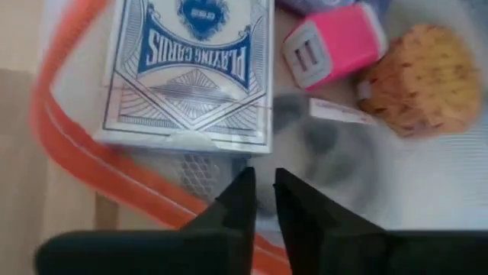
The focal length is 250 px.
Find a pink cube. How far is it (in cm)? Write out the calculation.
Pixel: (331, 46)
Edges: (286, 63), (379, 23)
Apparent size = √((379 - 286)² + (63 - 23)²) = 101 px
Actual size ≈ 5.0 cm
Depth = focal length · actual size / apparent size = 250 · 5.0 / 101 = 12.4 cm
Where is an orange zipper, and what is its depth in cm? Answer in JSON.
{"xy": [84, 172], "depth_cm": 9.8}
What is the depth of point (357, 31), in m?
0.120
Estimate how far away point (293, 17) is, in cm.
14.5
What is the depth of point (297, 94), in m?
0.138
